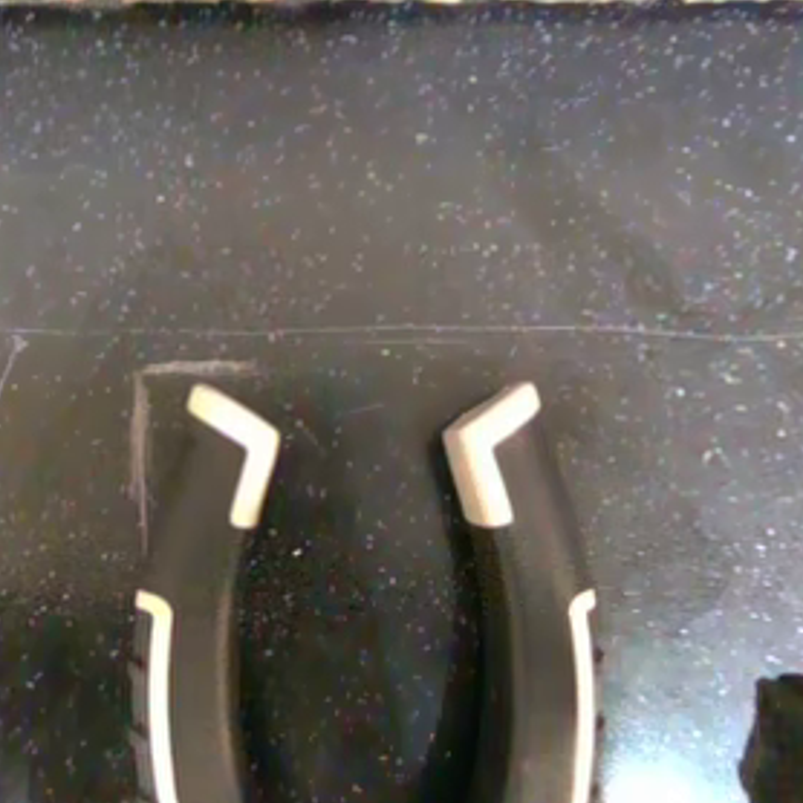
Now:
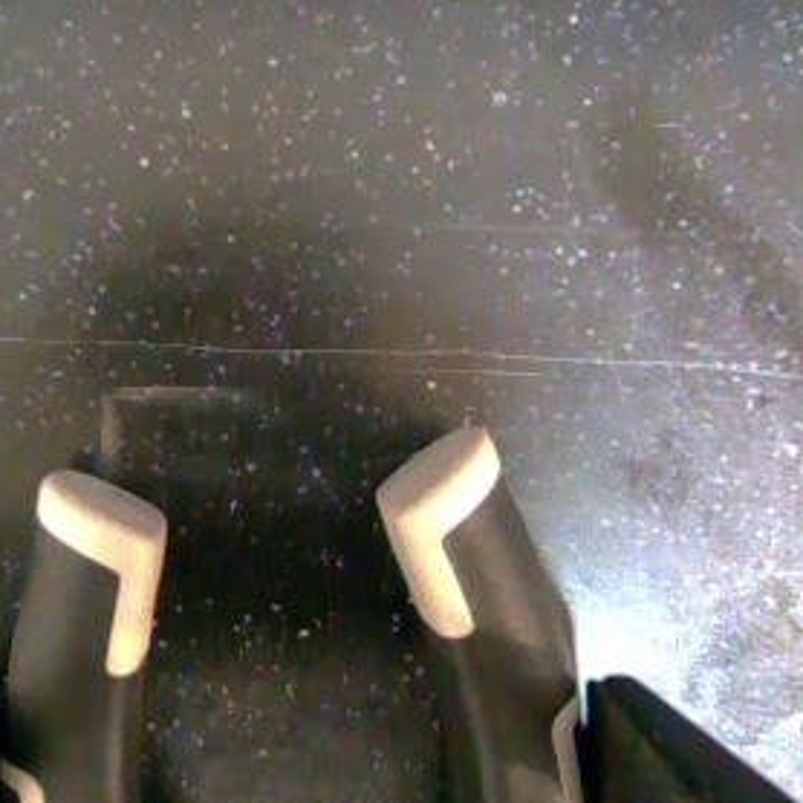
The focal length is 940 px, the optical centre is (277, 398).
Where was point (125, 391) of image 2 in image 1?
[151, 367]
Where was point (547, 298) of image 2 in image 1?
[470, 283]
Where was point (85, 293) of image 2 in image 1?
[119, 295]
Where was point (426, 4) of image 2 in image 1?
[360, 76]
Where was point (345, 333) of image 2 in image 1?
[315, 317]
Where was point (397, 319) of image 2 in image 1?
[354, 303]
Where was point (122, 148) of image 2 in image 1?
[144, 190]
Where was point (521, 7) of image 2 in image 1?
[432, 73]
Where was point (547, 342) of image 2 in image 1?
[472, 316]
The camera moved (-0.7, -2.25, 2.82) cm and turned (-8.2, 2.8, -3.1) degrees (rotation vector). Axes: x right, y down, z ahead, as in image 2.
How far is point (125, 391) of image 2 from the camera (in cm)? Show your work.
Same point in image 1: (151, 367)
Lens distortion: small
Without the rotation = (151, 367) rotated by (8.2, -2.8, 3.1) degrees = (107, 222)
Disparity in y = 222 - 391 = -169 px
Pixels from centre = 222 - 398 = -176 px
Depth = (focal length * move down - pixels from centre * move ahead) / disparity = (940 * (-2.25) - (-176) * 2.82) / (-169) = (-2115 - (-496.32)) / (-169) = -1618.68 / (-169) = 9.6 cm
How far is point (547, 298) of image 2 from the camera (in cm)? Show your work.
Same point in image 1: (470, 283)
Lens distortion: small
Without the rotation = (470, 283) rotated by (8.2, -2.8, 3.1) degrees = (437, 155)
Disparity in y = 155 - 298 = -143 px
Pixels from centre = 155 - 398 = -243 px
Depth = (focal length * move down - pixels from centre * move ahead) / disparity = (940 * (-2.25) - (-243) * 2.82) / (-143) = (-2115 - (-685.26)) / (-143) = -1429.74 / (-143) = 10.0 cm
